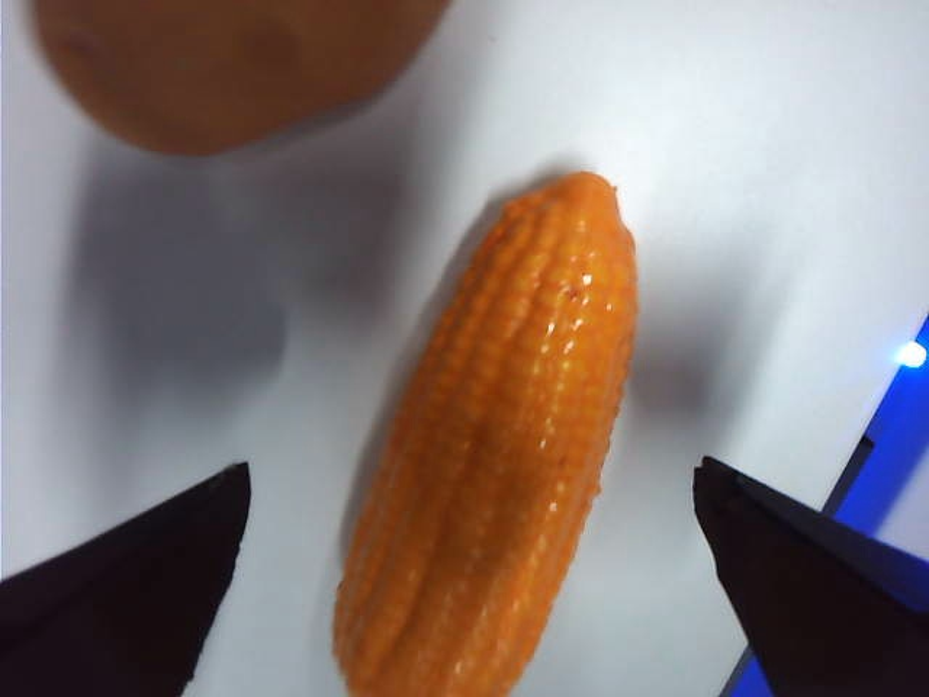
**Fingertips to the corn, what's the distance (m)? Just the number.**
0.012

